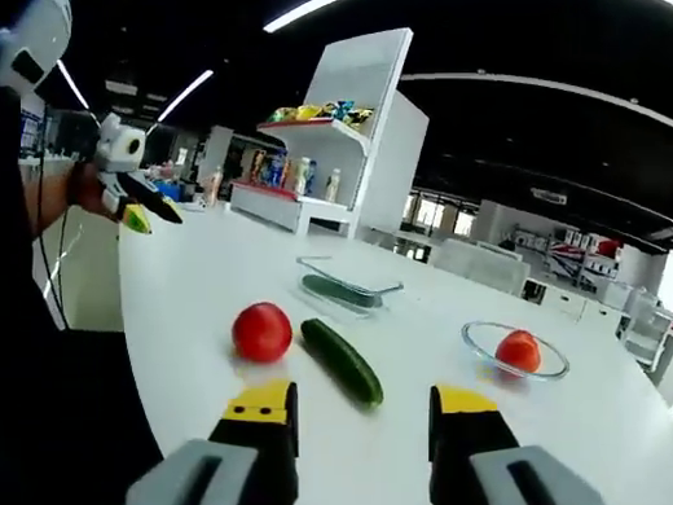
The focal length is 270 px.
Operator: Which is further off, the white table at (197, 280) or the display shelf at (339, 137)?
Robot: The display shelf.
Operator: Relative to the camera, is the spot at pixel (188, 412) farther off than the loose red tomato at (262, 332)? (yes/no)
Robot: No.
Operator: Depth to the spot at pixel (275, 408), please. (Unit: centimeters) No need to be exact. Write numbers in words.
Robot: Eight centimetres.
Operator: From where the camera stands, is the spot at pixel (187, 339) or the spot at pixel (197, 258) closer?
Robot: The spot at pixel (187, 339).
